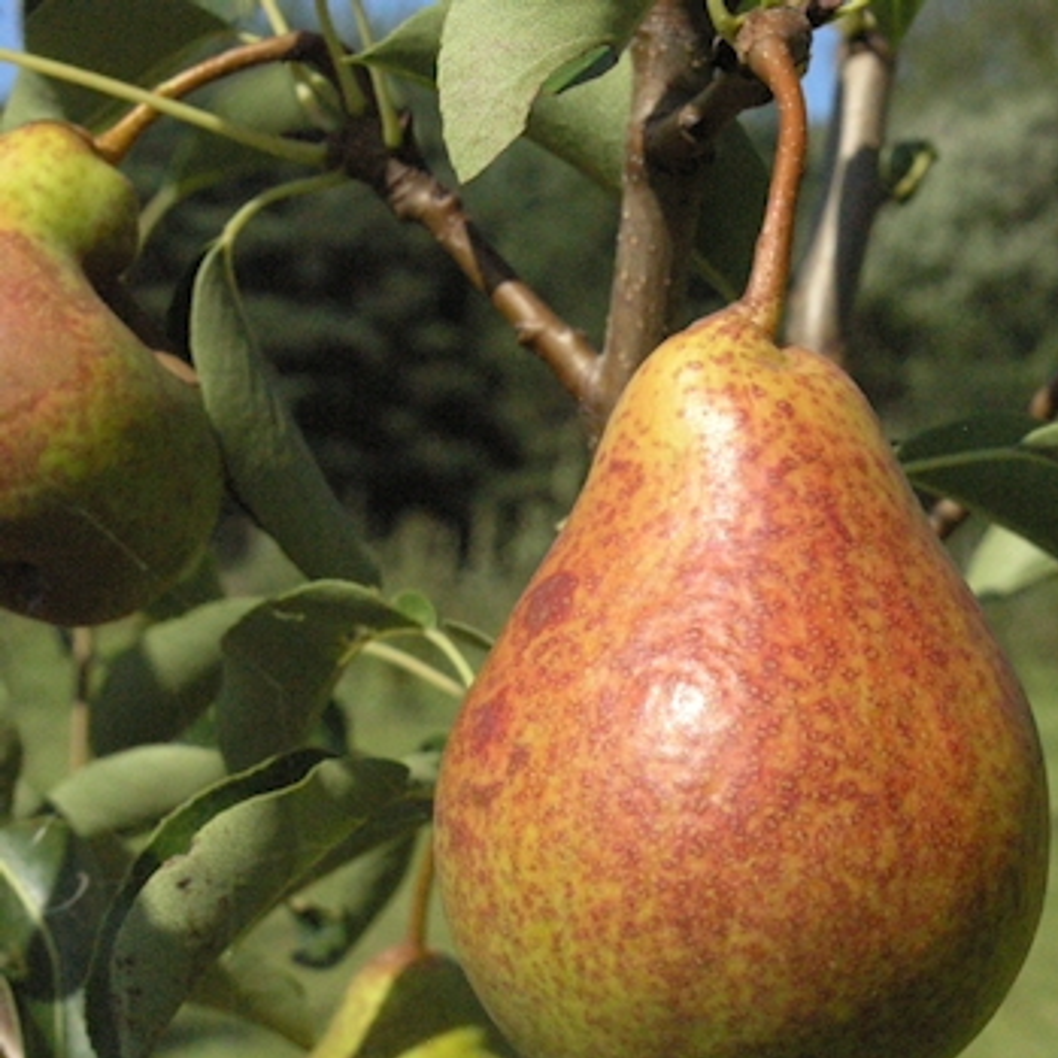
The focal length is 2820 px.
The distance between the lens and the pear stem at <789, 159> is 286 mm.
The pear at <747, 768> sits 280 mm from the camera.
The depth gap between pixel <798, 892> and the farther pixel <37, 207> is 77 mm.
